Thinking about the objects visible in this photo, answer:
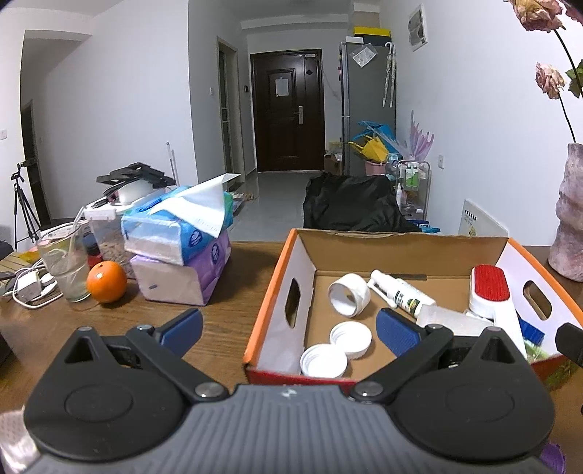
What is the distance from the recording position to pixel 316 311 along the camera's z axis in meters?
0.311

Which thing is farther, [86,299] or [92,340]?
[86,299]

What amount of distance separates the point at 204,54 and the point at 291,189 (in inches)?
80.13

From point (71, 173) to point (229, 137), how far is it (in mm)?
2226

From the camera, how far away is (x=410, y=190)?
1.707 m

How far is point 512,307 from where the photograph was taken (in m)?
0.212

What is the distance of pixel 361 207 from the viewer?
4.541 ft

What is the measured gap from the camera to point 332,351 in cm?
23.1

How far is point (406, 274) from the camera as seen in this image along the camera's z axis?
0.362 meters

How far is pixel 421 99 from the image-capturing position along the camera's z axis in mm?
1710

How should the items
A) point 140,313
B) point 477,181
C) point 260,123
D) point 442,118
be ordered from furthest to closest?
point 260,123
point 442,118
point 477,181
point 140,313

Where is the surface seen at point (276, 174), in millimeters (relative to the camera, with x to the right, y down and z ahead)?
(-229, -1119, 4357)

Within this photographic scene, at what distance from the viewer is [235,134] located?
11.829 ft

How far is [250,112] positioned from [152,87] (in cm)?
220.9

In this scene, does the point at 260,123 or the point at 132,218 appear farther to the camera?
the point at 260,123

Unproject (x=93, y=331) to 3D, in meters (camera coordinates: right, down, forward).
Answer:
(-0.073, 0.033, 0.078)

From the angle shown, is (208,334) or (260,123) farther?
(260,123)

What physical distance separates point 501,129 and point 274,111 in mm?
3887

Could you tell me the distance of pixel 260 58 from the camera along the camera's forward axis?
12.195 ft

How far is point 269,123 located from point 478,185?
379.5 cm

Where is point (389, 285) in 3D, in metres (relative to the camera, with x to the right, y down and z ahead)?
(0.120, 0.051, 0.313)

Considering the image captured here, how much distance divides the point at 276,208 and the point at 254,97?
2380 millimetres

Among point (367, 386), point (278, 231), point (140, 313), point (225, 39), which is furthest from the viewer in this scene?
point (225, 39)
